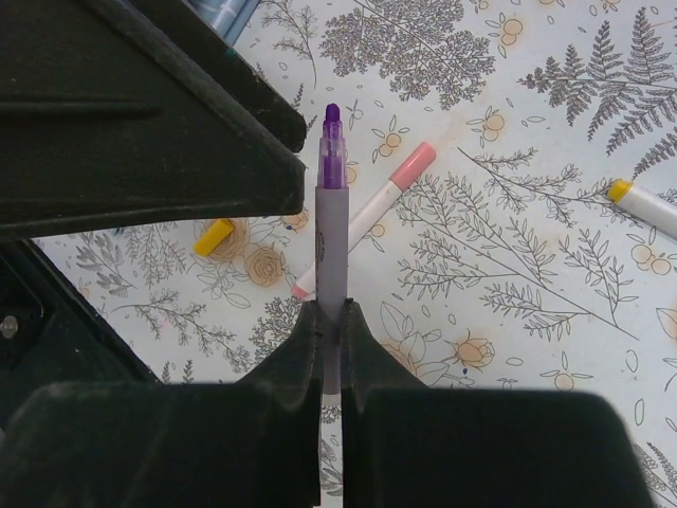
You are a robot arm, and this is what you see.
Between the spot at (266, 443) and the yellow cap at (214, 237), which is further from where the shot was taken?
the yellow cap at (214, 237)
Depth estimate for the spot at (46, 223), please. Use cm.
~8.3 cm
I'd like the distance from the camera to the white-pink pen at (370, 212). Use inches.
~10.1 in
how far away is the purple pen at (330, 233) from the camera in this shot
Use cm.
~13.5 cm
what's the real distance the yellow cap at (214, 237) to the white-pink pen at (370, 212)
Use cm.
~11.2 cm
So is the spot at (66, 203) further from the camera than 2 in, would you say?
yes
